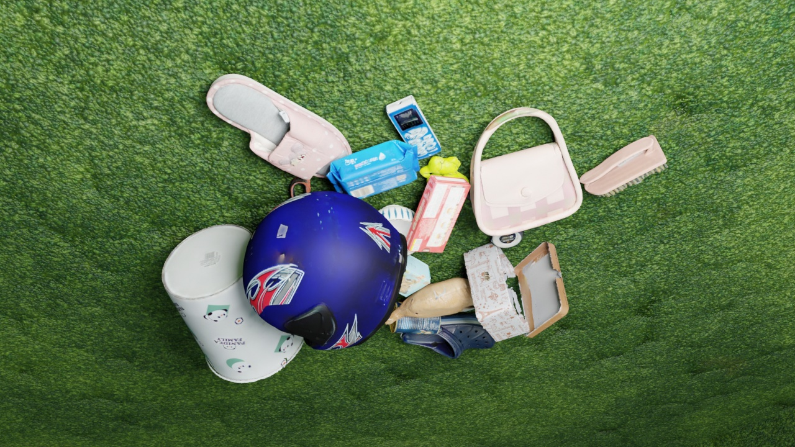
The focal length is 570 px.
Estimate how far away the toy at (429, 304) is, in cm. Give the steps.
Opposite edges: (385, 322), (472, 300)
Real size across the line of sight ~ 20.2 cm
Size in pixels = sqrt((472 - 385)**2 + (322 - 300)**2) = 90 px
Depth = focal length * real size / size in pixels = 570 * 20.2 / 90 = 127.9 cm
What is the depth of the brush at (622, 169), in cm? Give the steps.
Opposite edges: (584, 188), (661, 149)
Real size across the line of sight ~ 15.6 cm
Size in pixels = sqrt((661 - 584)**2 + (188 - 149)**2) = 86 px
Depth = focal length * real size / size in pixels = 570 * 15.6 / 86 = 103.4 cm
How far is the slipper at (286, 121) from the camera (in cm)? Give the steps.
Opposite edges: (212, 83), (342, 157)
Real size across the line of sight ~ 23.9 cm
Size in pixels = sqrt((342 - 212)**2 + (157 - 83)**2) = 150 px
Depth = focal length * real size / size in pixels = 570 * 23.9 / 150 = 90.8 cm
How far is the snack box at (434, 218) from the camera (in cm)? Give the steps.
Opposite edges: (451, 177), (421, 252)
Real size across the line of sight ~ 14.8 cm
Size in pixels = sqrt((451 - 421)**2 + (252 - 177)**2) = 81 px
Depth = focal length * real size / size in pixels = 570 * 14.8 / 81 = 104.1 cm
